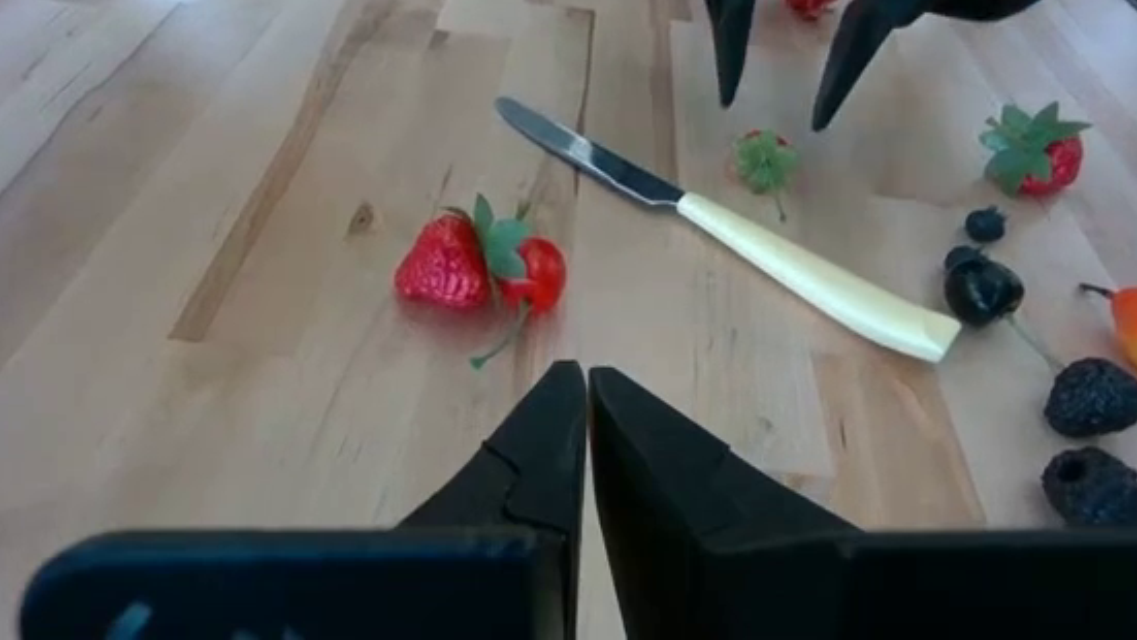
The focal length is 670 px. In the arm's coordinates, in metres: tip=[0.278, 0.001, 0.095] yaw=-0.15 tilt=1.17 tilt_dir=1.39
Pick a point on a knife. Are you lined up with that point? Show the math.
Knife: pixel (902, 327)
Spot straight below the gripper: (537, 607)
Gap right in the image ≈ 0.126 m
Gap up in the image ≈ 0.088 m
Image right, in the arm's axes = (cos(yaw), sin(yaw)) = (cos(-0.15), sin(-0.15)) = (0.989, -0.149)
Image up, in the arm's axes = (-sin(yaw), cos(yaw)) = (0.149, 0.989)
Move = gap right × image right + gap up × image up = 0.126 × (0.989, -0.149) + 0.088 × (0.149, 0.989) = (0.138, 0.068) m
New position = tip + move = (0.278, 0.001) + (0.138, 0.068) = (0.416, 0.069) m
Distance to move = √(0.138² + 0.068²) = 0.154 m
Lined up (within 0.02 m)? 0.154 ≥ 0.02, so no
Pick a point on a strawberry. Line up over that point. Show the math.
Strawberry: pixel (1036, 143)
Spot straight below the gripper: (537, 607)
Gap right in the image ≈ 0.218 m
Gap up in the image ≈ 0.184 m
Image right, in the arm's axes = (cos(yaw), sin(yaw)) = (cos(-0.15), sin(-0.15)) = (0.989, -0.149)
Image up, in the arm's axes = (-sin(yaw), cos(yaw)) = (0.149, 0.989)
Move = gap right × image right + gap up × image up = 0.218 × (0.989, -0.149) + 0.184 × (0.149, 0.989) = (0.243, 0.149) m
New position = tip + move = (0.278, 0.001) + (0.243, 0.149) = (0.521, 0.150) m
Distance to move = √(0.243² + 0.149²) = 0.285 m
Lined up already (within 0.02 m)? 0.285 ≥ 0.02, so no
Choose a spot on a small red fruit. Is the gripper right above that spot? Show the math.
Small red fruit: pixel (440, 279)
Spot straight below the gripper: (537, 607)
Gap right in the image ≈ -0.034 m
Gap up in the image ≈ 0.095 m
Image right, in the arm's axes = (cos(yaw), sin(yaw)) = (cos(-0.15), sin(-0.15)) = (0.989, -0.149)
Image up, in the arm's axes = (-sin(yaw), cos(yaw)) = (0.149, 0.989)
Move = gap right × image right + gap up × image up = -0.034 × (0.989, -0.149) + 0.095 × (0.149, 0.989) = (-0.019, 0.099) m
New position = tip + move = (0.278, 0.001) + (-0.019, 0.099) = (0.259, 0.100) m
Distance to move = √((-0.019)² + 0.099²) = 0.101 m
Lined up (within 0.02 m)? 0.101 ≥ 0.02, so no
